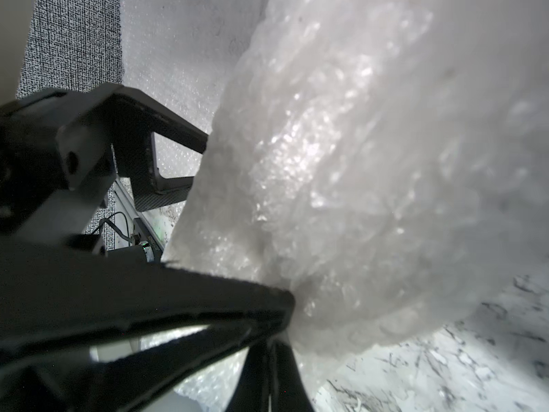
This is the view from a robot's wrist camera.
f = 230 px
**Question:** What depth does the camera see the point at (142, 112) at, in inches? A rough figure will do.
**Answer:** Approx. 4 in.

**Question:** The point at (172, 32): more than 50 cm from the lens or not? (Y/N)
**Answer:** N.

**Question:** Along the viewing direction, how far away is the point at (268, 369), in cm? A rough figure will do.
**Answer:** Approx. 7 cm.

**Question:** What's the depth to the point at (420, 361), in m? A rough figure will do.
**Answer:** Approx. 0.12 m.

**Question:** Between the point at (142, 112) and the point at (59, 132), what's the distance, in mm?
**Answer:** Approx. 38 mm.

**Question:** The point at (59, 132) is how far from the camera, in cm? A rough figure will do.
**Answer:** Approx. 8 cm.

